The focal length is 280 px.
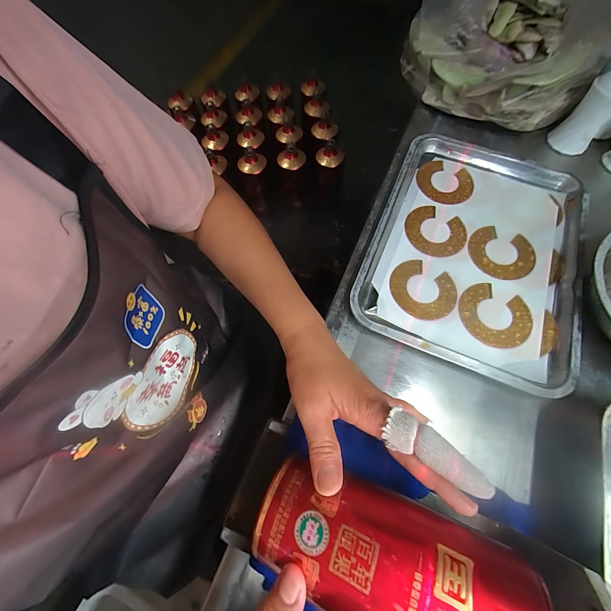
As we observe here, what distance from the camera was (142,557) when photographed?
30.4 cm

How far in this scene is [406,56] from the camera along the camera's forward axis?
0.508m

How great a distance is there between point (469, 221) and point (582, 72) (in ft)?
0.914

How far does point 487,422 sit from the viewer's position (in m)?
0.307

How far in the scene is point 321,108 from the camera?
819 mm

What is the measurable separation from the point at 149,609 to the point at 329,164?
106.6cm

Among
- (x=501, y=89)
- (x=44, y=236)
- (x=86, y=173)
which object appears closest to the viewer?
(x=44, y=236)

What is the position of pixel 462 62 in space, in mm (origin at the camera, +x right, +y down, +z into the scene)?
(249, -385, 445)

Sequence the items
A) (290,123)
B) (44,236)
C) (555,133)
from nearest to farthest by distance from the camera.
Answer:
(44,236) < (555,133) < (290,123)

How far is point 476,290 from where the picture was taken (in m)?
0.361

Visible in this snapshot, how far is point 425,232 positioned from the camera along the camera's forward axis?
0.395 m

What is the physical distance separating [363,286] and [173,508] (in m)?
0.327

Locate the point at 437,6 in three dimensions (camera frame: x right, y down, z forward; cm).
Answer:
(20.9, -47.3, 44.4)

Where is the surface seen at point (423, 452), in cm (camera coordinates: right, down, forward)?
(7.7, 9.6, 18.3)

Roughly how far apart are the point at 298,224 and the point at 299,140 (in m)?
0.223

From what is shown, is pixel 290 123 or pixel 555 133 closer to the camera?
pixel 555 133

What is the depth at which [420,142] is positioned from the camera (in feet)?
1.448

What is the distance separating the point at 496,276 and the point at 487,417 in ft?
0.592

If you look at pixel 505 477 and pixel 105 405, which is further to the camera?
pixel 505 477

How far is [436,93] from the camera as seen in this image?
1.562 feet

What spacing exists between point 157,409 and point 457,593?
0.787 ft

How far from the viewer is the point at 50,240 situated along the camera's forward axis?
0.156 m

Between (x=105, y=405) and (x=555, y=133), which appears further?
(x=555, y=133)
